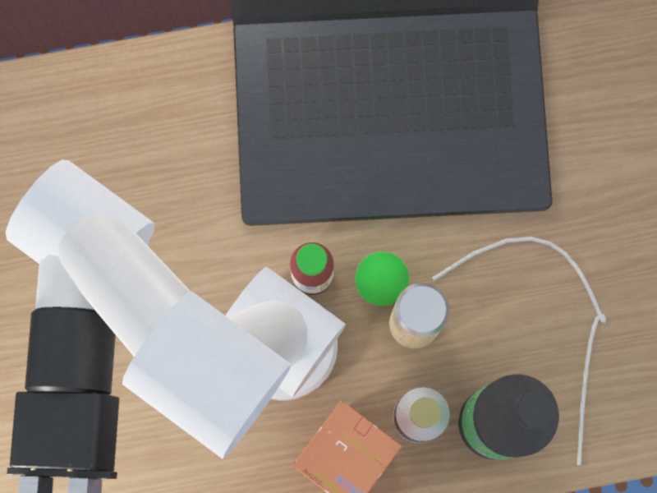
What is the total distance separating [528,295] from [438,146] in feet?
0.610

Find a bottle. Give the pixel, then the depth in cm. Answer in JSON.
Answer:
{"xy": [421, 415], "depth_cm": 139.2}

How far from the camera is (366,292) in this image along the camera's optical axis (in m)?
1.480

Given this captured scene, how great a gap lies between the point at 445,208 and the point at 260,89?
9.37 inches

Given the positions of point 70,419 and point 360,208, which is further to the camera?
point 360,208

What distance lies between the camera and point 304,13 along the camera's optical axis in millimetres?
1552

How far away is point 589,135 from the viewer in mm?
1553

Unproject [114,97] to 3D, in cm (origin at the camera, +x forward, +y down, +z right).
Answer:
(155.8, -16.3, -23.3)

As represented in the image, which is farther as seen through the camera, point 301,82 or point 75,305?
point 301,82

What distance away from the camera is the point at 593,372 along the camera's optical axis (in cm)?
151.2

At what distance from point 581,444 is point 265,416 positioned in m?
0.332

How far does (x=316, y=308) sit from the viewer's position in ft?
4.374

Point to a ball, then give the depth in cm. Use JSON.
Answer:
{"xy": [381, 278], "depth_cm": 147.0}

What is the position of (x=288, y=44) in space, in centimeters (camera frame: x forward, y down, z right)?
(155.5, -22.0, -4.3)

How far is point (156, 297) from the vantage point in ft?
3.561

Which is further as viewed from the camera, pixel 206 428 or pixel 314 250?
pixel 314 250

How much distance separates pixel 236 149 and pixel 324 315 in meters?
0.292

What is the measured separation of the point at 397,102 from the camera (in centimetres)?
154.5

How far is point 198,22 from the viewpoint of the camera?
7.418 ft
